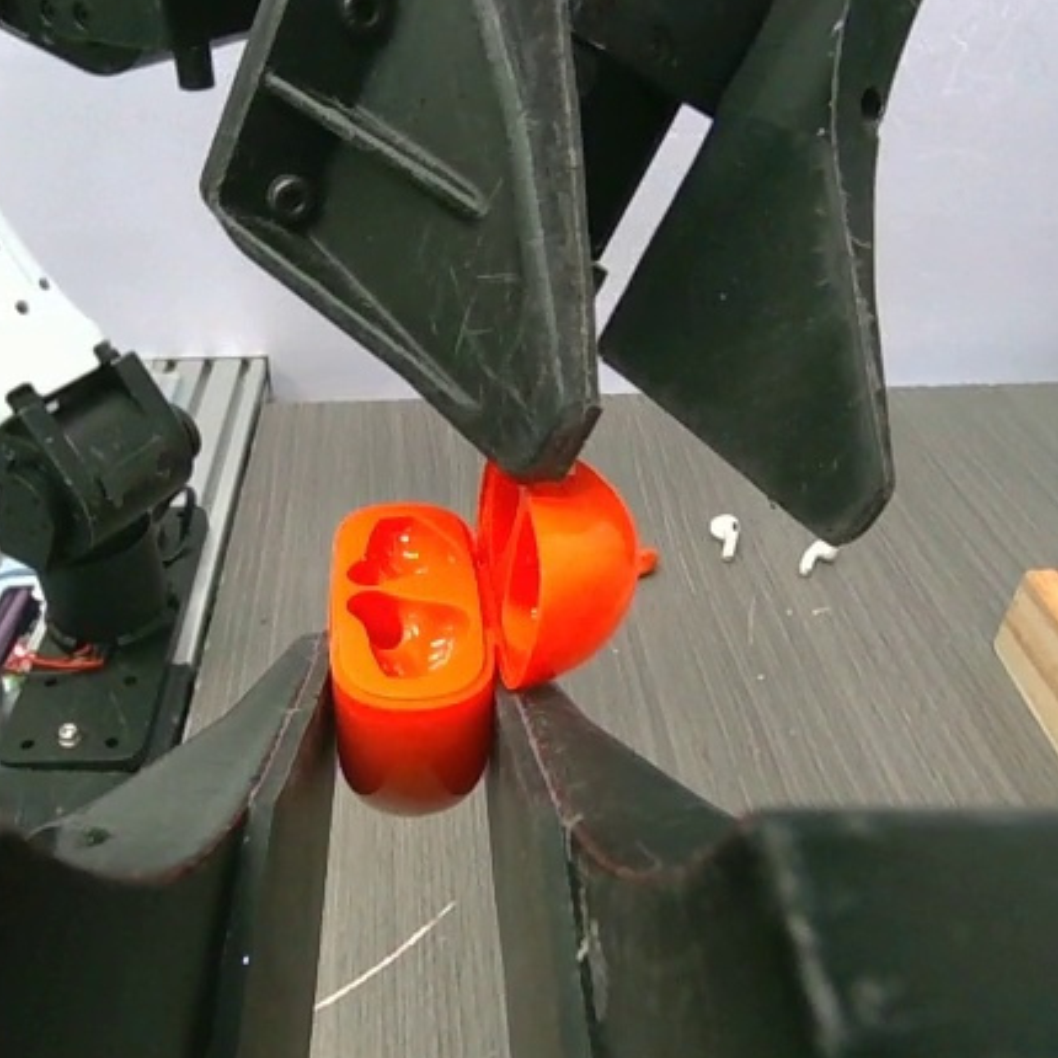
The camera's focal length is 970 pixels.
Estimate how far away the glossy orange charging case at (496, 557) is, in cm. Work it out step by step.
Physical size ≈ 4.5 cm
Opposite edges: (337, 731), (582, 464)
Apparent size = √((582 - 337)² + (731 - 464)²) = 362 px
Distance = focal length · physical size / apparent size = 970 · 4.5 / 362 = 12.1 cm
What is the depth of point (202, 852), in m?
0.065
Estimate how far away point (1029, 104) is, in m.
0.645
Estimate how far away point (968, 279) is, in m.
0.719
